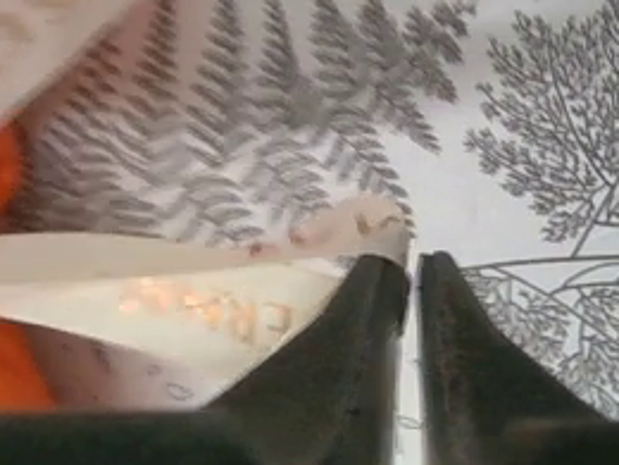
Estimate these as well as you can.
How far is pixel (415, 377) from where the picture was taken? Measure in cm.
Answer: 9.3
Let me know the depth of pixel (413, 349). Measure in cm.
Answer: 10.1
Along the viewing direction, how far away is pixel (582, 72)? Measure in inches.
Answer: 7.3
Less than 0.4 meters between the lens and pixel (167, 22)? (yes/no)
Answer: Yes
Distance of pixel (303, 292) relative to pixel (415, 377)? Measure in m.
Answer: 0.074
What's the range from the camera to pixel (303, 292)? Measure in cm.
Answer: 16.7
